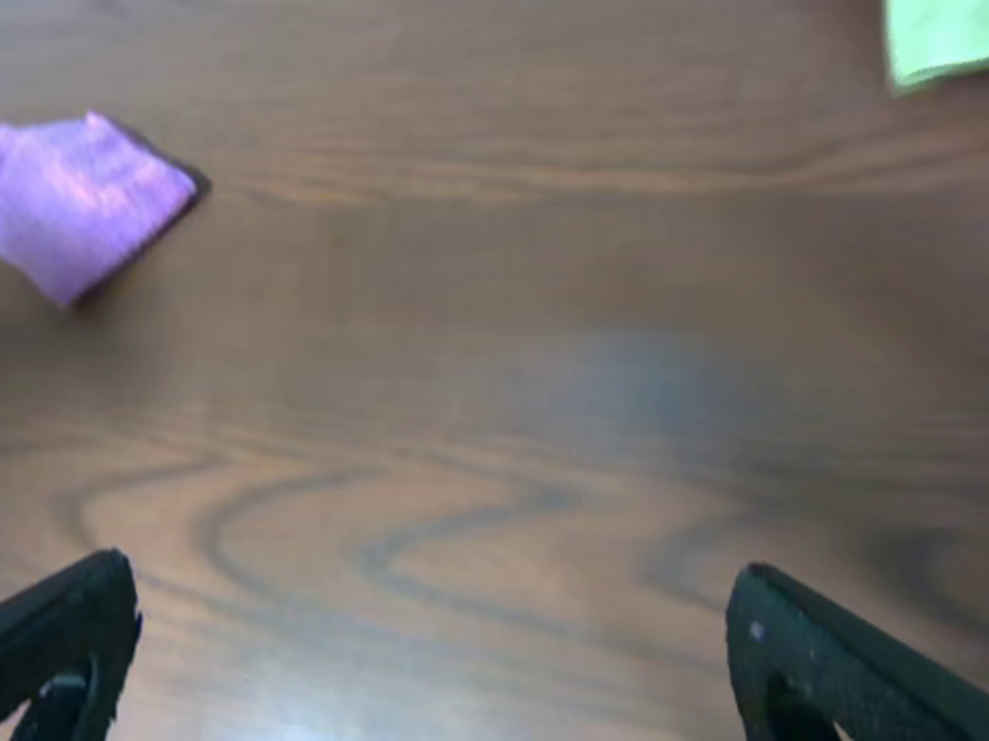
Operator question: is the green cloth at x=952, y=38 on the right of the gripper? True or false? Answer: true
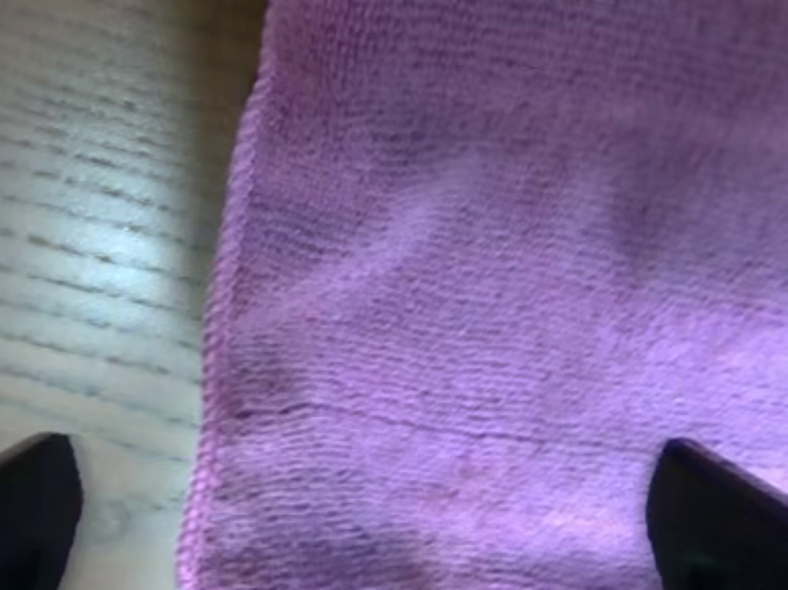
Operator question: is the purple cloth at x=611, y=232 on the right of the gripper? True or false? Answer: true
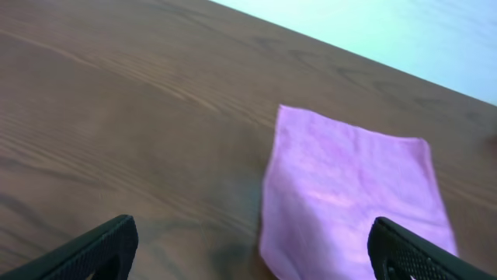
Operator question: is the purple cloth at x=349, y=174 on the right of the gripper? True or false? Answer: true
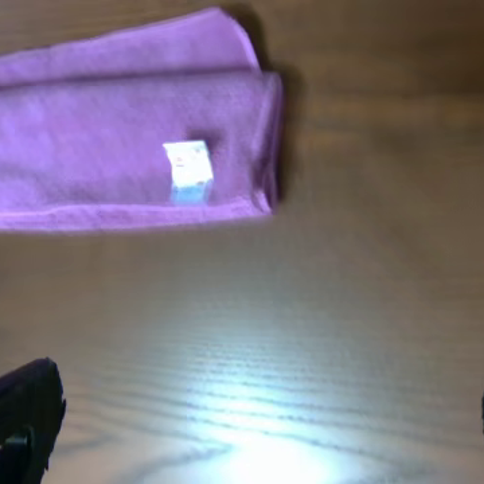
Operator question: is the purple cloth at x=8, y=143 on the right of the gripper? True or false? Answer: false
